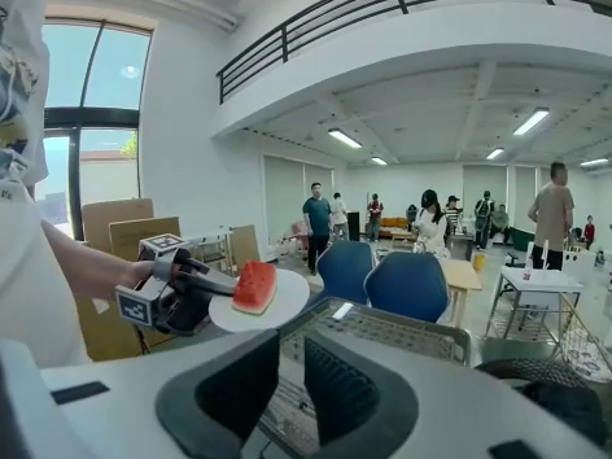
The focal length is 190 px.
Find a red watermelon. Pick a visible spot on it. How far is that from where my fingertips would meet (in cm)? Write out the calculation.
Where the fingertips would meet: at (284, 327), depth ≈ 10.7 cm
Red watermelon: at (254, 292), depth ≈ 26.5 cm
Ahead = object depth - fingertip depth = 26.5 - 10.7 = 15.8 cm
Right of the fingertips ≈ -5.2 cm
Down from the fingertips ≈ 2.6 cm
Distance = √(ahead² + right² + down²) = √(15.8² + (-5.2)² + 2.6²) = 16.8 cm
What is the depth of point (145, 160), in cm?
238.6
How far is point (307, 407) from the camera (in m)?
0.372
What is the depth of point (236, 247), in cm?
357.0
